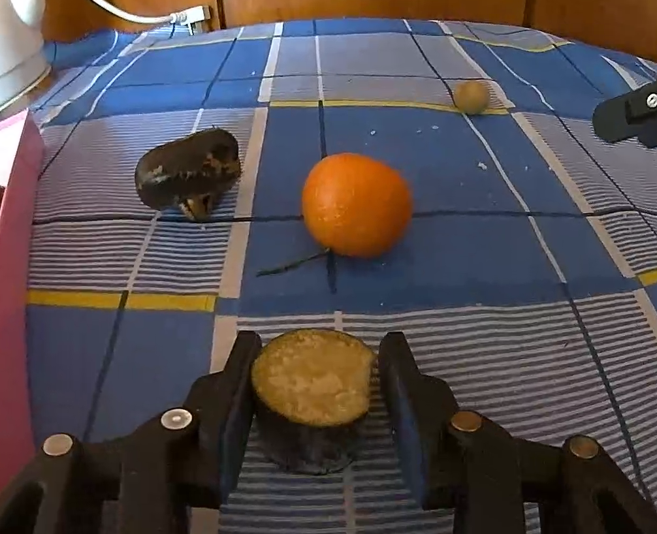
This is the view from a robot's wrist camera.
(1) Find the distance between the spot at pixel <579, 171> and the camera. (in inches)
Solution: The camera is 7.9 inches from the spot at pixel <579, 171>.
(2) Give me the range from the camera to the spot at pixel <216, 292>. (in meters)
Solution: I'd say 0.142 meters.
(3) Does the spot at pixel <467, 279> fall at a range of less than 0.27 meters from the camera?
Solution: Yes.
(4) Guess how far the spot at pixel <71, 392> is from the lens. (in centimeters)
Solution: Close to 11.0 centimeters.
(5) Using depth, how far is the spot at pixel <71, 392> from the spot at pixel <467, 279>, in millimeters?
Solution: The distance is about 149 millimeters.
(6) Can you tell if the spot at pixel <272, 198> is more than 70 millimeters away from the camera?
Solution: Yes.
